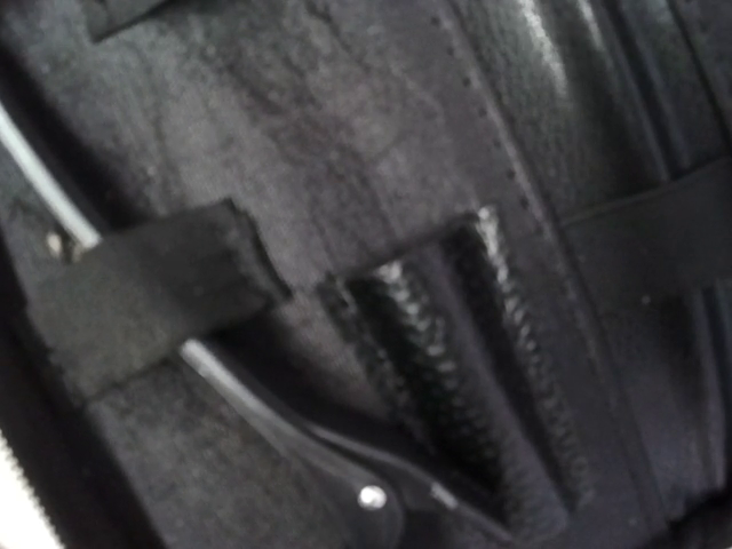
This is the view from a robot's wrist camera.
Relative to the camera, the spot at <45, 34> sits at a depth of 5.1 inches.
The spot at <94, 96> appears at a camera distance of 5.2 inches.
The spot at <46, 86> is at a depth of 5.1 inches.
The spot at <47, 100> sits 5.1 inches from the camera.
